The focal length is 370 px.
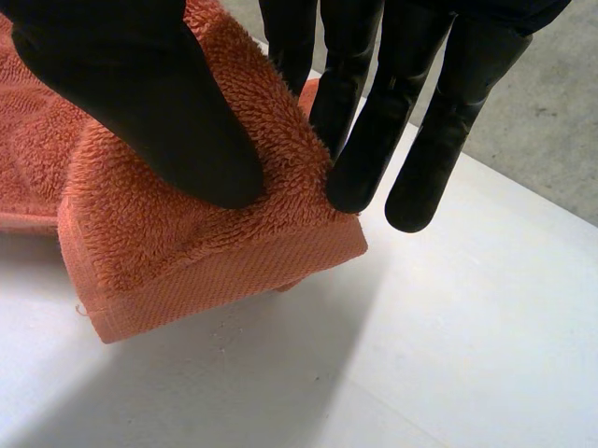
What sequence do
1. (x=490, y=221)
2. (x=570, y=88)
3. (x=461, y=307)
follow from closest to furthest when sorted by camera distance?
(x=461, y=307)
(x=490, y=221)
(x=570, y=88)

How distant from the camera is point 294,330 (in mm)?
175

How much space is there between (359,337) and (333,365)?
0.025 m

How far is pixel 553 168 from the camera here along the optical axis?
22.22 inches

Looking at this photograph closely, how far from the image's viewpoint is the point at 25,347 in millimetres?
128

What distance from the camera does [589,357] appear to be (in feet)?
0.825

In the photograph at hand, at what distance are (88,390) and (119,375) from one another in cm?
1.0

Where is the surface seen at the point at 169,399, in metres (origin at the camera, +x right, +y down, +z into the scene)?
(-0.046, 0.065, 0.133)

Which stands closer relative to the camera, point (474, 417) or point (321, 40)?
point (474, 417)

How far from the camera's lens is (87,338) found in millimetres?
139

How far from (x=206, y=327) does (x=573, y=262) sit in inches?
15.95

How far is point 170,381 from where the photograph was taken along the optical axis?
0.453 feet

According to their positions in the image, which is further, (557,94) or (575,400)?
(557,94)

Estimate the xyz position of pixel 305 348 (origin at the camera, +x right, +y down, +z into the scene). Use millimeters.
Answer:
(4, 59, 170)

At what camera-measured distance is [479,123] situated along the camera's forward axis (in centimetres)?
58.2

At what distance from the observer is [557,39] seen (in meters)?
0.503

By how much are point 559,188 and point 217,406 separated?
63.2cm
